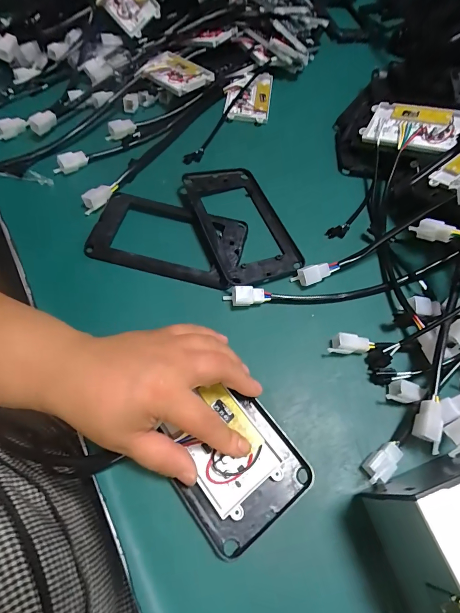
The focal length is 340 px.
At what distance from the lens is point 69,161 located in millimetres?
402

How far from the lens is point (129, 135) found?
0.431m

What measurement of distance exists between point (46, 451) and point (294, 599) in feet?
0.894

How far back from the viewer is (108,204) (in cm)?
36.9

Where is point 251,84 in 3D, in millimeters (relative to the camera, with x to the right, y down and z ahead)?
(31, -314, 480)

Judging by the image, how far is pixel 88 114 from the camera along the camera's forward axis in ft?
1.498

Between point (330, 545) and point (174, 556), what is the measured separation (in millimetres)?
111

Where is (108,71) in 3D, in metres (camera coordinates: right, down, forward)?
(-0.177, -0.341, 0.491)

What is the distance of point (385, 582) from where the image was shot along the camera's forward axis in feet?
0.769

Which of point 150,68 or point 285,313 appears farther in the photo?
point 150,68

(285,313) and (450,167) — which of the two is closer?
(285,313)

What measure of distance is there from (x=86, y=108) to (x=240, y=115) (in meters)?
0.209

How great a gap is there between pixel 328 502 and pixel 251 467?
0.064 metres

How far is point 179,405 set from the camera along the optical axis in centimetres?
23.2

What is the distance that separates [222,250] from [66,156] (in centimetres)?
22.4

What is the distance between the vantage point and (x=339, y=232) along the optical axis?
37.9cm

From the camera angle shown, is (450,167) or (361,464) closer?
(361,464)

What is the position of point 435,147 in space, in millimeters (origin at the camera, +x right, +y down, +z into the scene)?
(241, -187, 398)

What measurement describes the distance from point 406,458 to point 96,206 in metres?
0.383

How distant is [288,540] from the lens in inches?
9.51

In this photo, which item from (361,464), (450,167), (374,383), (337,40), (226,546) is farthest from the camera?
(337,40)

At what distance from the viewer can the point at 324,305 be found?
33.3cm

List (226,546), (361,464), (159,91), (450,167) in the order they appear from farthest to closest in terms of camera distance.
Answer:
(159,91), (450,167), (361,464), (226,546)
